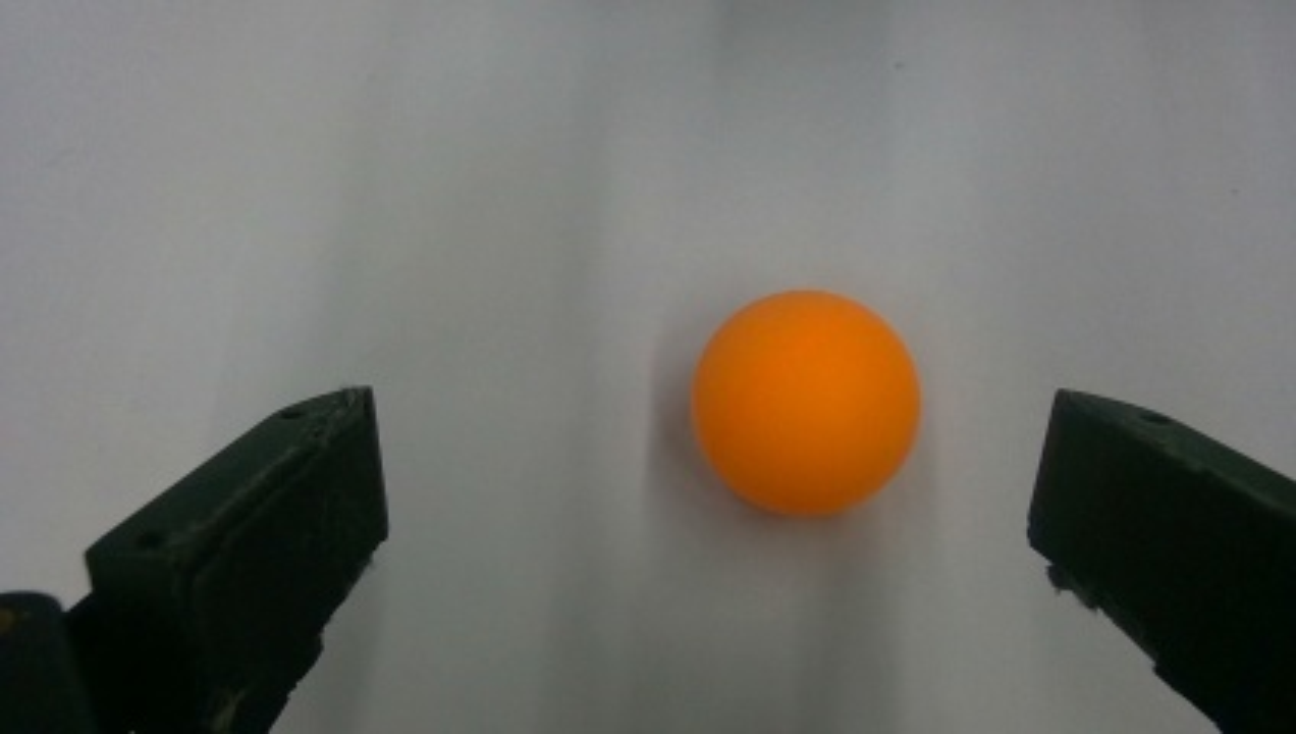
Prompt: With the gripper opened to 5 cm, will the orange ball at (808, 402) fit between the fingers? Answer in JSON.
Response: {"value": true}

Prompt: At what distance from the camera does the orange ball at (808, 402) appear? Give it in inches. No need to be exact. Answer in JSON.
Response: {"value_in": 4}

